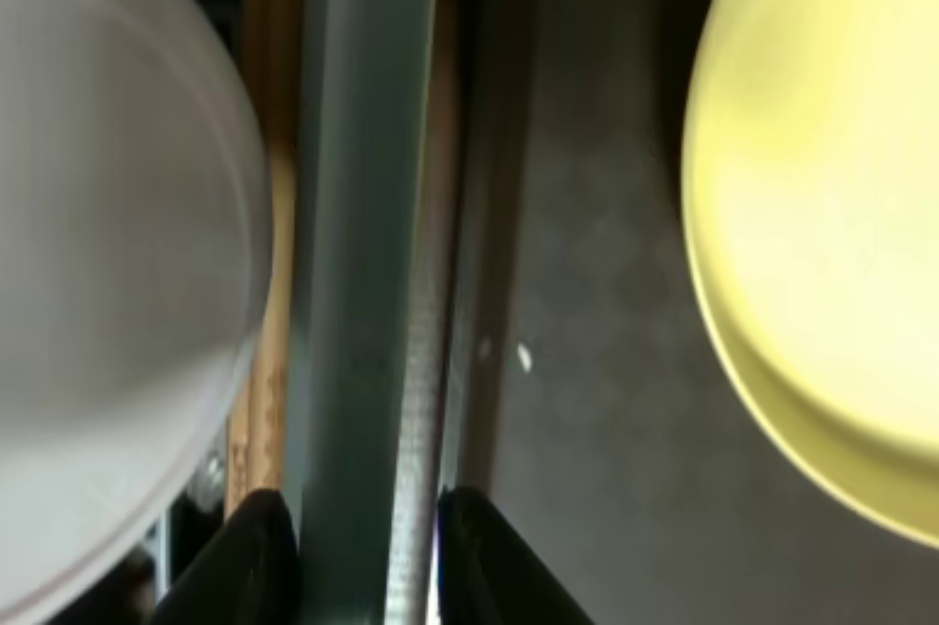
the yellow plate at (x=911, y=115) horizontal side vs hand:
Right
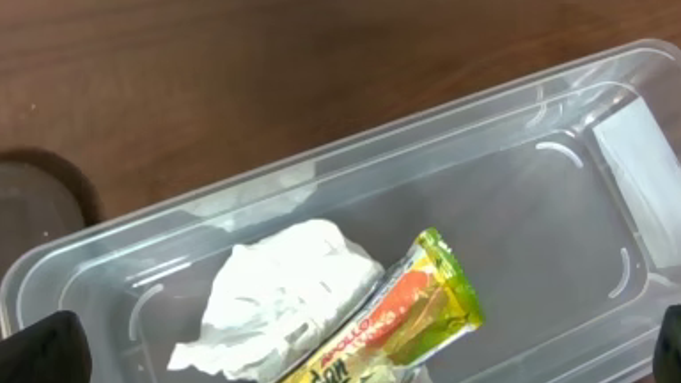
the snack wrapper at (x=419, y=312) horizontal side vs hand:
Right
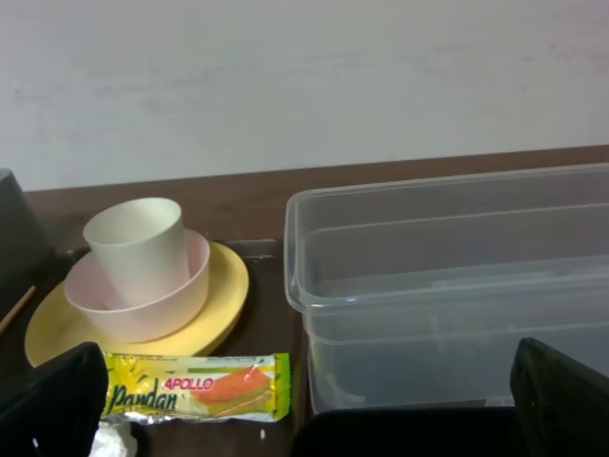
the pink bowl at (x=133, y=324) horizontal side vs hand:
Left
